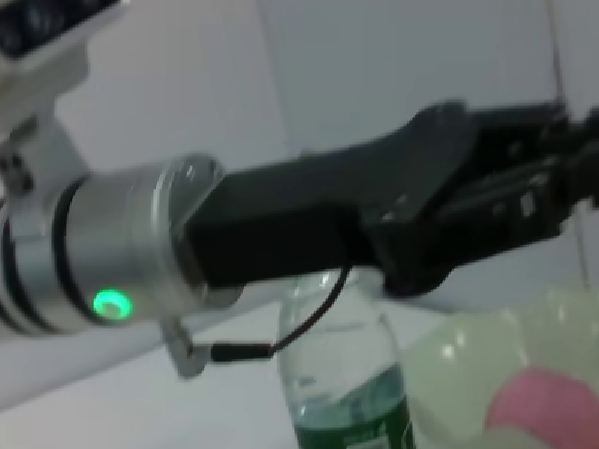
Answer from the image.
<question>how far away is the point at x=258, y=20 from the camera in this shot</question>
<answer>36.5 inches</answer>
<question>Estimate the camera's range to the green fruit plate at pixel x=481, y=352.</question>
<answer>23.3 inches</answer>
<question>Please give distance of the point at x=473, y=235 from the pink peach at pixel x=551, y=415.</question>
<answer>8.3 inches</answer>
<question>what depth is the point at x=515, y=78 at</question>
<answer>25.0 inches</answer>
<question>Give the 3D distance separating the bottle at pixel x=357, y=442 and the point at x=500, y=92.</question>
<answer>12.6 inches</answer>
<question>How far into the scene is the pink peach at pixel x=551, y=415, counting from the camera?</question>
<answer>18.1 inches</answer>
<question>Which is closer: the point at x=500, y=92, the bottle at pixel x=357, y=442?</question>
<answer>The bottle at pixel x=357, y=442</answer>
